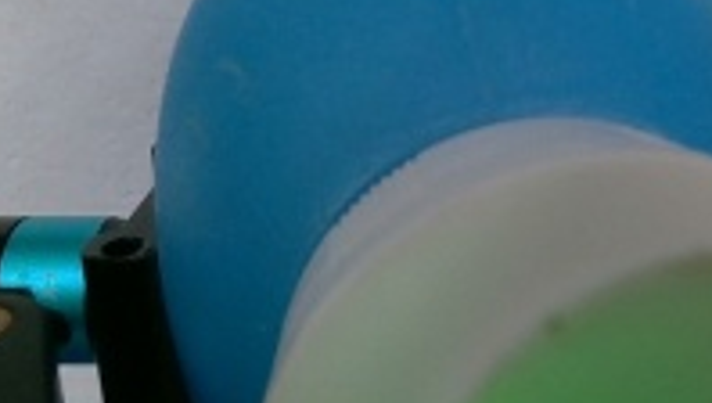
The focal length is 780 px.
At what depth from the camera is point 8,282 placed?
88 millimetres

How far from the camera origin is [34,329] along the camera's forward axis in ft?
0.248

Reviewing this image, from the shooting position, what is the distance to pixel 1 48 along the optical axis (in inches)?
8.42

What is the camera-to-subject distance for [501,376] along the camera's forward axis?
1.99 inches

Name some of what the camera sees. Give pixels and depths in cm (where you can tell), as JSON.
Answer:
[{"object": "white cap", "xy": [641, 358], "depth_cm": 5.1}, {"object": "bottle", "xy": [444, 88]}]

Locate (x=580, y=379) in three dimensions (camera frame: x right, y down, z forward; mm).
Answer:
(15, 12, 51)

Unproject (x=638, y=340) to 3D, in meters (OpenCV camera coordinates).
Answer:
(0.018, 0.009, 0.051)

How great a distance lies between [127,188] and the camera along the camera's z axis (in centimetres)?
22.3

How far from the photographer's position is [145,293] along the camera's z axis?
8.6cm

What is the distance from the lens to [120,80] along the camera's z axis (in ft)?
0.710

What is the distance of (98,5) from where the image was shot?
0.695ft
